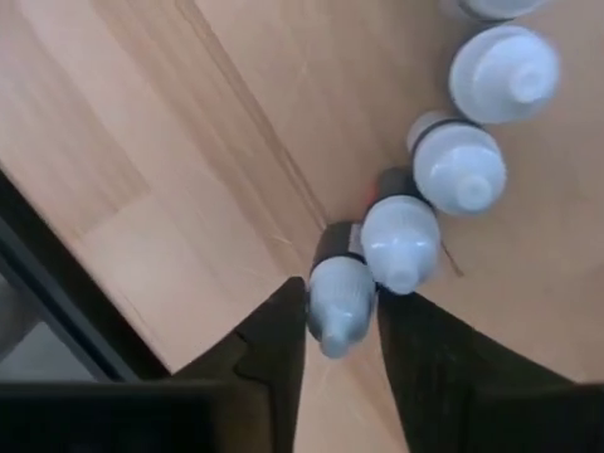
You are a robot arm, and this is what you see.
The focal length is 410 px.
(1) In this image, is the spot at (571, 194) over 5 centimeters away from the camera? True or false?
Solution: true
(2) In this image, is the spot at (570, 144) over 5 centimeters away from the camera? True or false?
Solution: true
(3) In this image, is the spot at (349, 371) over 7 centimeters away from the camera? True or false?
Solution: true
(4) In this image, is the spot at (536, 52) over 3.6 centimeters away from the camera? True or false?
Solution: true
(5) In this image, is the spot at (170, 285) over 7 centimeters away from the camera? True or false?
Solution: true
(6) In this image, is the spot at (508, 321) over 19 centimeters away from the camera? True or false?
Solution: false
